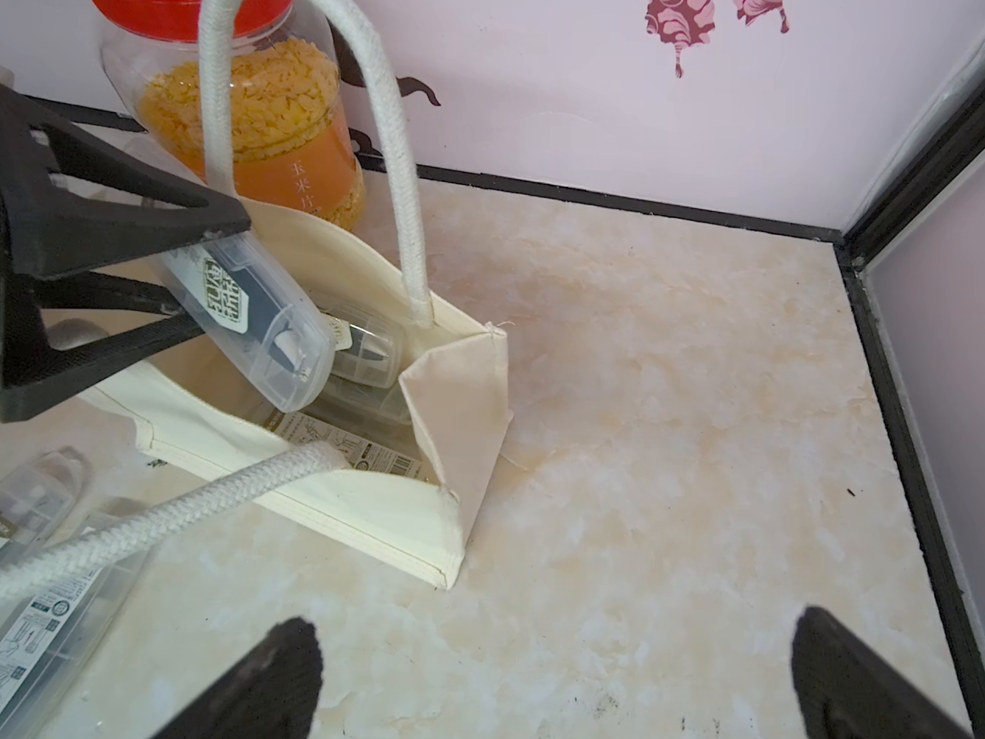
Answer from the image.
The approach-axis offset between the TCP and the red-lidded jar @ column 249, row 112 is 292 millimeters.
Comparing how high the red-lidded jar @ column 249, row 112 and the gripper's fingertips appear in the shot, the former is higher.
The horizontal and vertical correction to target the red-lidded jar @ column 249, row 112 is 202 millimeters left and 80 millimeters up.
